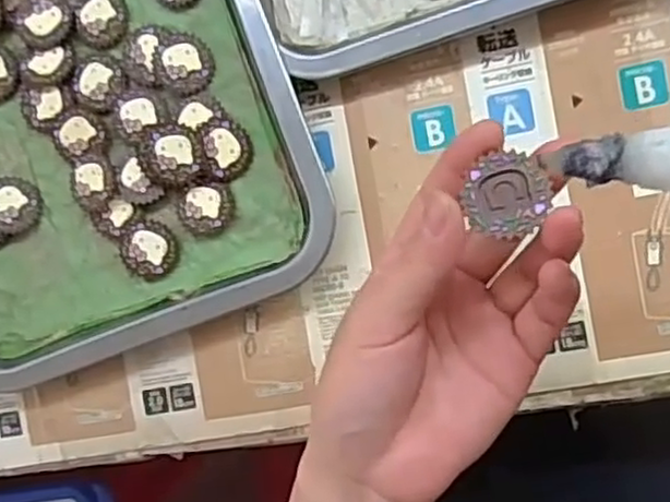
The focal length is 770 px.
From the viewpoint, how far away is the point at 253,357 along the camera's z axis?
38.2cm

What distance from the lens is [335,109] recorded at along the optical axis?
1.220 feet

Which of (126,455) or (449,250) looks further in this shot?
(126,455)

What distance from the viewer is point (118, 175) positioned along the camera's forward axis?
38.4cm

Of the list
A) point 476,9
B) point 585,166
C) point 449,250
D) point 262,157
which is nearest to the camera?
point 585,166

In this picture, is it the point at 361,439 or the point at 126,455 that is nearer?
the point at 361,439

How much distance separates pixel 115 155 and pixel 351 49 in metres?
0.130

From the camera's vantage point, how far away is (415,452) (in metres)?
0.264

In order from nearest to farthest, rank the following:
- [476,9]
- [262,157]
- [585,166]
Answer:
[585,166] → [476,9] → [262,157]

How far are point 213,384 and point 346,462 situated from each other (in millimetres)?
139

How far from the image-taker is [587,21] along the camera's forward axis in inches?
13.67

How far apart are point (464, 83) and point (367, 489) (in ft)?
0.633

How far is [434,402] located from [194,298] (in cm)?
14.5

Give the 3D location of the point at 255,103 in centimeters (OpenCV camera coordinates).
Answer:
(-3.8, -7.1, 37.7)

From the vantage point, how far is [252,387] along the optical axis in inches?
15.06

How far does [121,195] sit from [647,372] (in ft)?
0.861

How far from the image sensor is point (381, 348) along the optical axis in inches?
10.00

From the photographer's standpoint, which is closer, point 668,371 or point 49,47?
point 668,371

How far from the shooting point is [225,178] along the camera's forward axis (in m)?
0.376

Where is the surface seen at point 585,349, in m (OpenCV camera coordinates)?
(0.115, 0.045, 0.347)

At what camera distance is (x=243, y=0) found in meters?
0.356

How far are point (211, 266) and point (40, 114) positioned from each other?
0.115m

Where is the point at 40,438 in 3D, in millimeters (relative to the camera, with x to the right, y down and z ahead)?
(-152, 97, 405)
